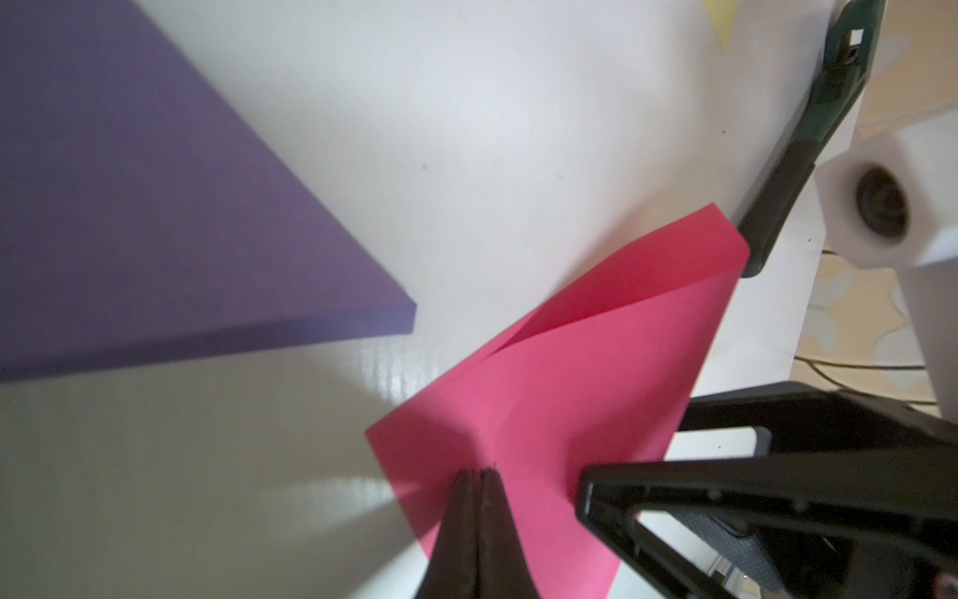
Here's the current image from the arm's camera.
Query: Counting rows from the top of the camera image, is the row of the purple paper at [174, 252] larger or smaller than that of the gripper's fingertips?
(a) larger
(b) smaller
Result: b
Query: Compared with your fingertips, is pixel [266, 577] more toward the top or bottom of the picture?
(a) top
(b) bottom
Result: b
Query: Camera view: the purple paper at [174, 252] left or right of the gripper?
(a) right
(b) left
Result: b
